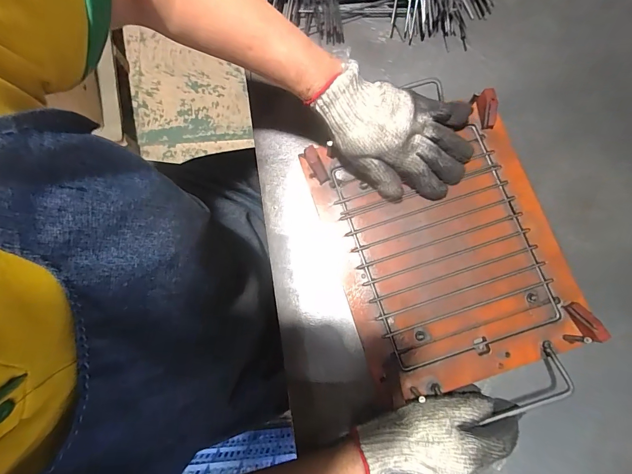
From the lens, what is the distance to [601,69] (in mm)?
454

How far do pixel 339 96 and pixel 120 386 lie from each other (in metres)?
0.29

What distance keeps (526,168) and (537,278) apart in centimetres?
13.4

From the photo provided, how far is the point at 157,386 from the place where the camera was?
21.9 centimetres

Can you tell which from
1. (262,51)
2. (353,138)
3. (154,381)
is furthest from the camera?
(353,138)

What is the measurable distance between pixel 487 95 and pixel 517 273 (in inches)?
8.25

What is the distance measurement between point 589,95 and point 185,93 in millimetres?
1199

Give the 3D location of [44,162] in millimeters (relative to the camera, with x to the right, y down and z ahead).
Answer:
(-137, -38, 171)

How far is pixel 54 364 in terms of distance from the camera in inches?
6.64

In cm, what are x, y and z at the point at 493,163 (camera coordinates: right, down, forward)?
(21.2, -8.7, 40.5)

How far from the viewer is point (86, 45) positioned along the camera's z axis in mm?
230

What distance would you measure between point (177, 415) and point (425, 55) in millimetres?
485

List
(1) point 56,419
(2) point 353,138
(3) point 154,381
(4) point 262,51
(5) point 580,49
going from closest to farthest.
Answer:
1. (1) point 56,419
2. (3) point 154,381
3. (4) point 262,51
4. (2) point 353,138
5. (5) point 580,49

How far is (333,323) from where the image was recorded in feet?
1.28

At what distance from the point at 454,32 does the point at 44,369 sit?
0.54 metres

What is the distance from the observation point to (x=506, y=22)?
0.46 metres

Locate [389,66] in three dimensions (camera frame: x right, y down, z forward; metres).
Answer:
(0.097, -0.224, 0.447)

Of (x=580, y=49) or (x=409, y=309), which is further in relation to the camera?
(x=580, y=49)

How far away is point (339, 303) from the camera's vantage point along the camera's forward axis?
15.27 inches

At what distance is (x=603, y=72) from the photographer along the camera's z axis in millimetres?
454

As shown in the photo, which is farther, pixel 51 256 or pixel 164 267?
pixel 164 267

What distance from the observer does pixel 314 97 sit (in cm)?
33.2

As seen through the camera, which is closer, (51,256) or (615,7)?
(51,256)
